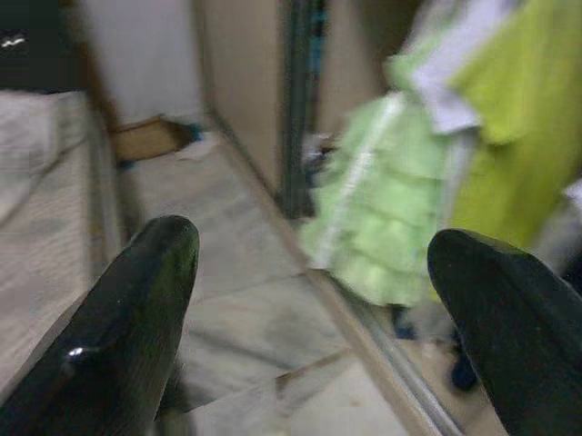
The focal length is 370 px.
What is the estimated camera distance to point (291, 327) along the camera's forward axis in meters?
0.96

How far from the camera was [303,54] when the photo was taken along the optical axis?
86.3cm

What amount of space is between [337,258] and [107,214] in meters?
0.50

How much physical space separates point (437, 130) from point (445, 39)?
12.9cm

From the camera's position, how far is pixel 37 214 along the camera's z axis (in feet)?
2.22

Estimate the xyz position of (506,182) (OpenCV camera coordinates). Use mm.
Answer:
(312, -53, 553)

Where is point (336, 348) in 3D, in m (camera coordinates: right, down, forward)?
(0.100, 0.323, 0.923)

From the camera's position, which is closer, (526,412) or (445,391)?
(526,412)

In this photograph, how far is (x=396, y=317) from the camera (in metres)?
0.83

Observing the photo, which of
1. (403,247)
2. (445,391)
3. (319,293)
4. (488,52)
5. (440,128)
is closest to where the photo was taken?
(488,52)

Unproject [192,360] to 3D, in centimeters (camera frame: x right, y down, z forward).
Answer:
(-24.4, 33.7, 88.2)

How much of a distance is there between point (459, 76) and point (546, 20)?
10.9 centimetres

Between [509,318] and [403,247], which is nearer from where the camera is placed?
[509,318]

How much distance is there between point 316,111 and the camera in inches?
41.49

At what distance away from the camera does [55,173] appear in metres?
0.78

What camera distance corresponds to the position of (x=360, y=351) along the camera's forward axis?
897 mm

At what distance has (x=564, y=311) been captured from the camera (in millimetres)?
61

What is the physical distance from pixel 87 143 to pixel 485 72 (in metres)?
0.85

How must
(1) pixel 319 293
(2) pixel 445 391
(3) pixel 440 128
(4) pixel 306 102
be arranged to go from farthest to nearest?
1. (1) pixel 319 293
2. (4) pixel 306 102
3. (2) pixel 445 391
4. (3) pixel 440 128

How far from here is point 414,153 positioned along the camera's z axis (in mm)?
611

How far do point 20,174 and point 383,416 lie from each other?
34.96 inches

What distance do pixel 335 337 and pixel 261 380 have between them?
21.1 cm

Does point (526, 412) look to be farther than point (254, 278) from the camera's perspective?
No
